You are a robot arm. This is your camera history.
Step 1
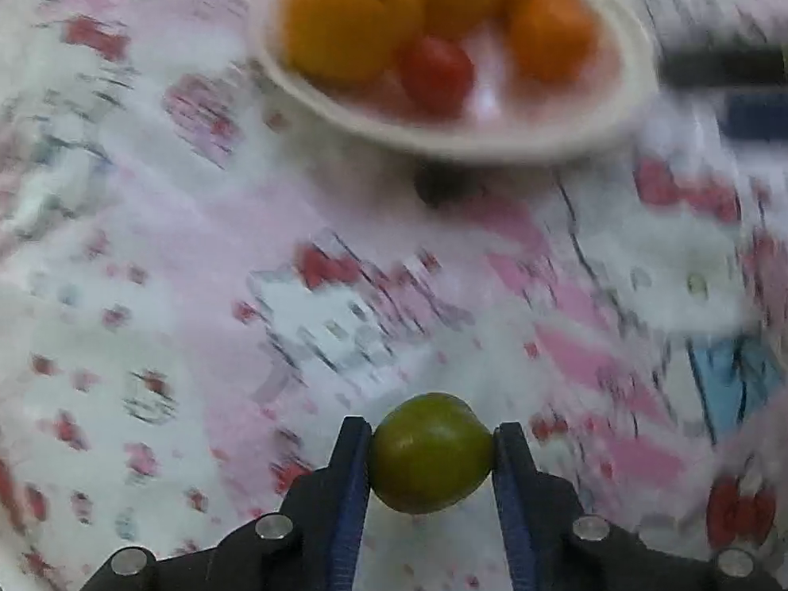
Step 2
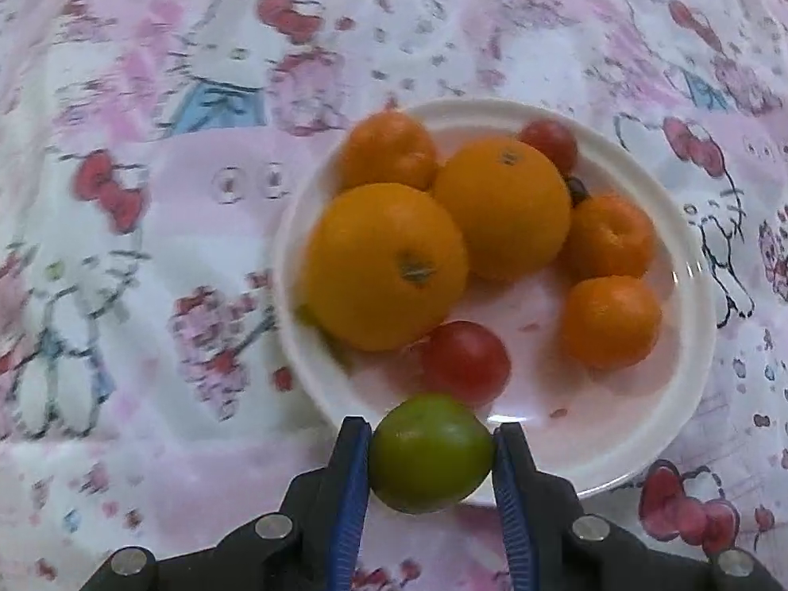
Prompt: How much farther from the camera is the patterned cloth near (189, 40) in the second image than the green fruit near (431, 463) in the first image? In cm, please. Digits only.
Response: 12.6

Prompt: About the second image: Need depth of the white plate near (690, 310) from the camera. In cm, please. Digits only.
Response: 20.9

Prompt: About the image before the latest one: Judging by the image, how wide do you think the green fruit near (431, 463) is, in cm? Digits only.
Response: 3.2

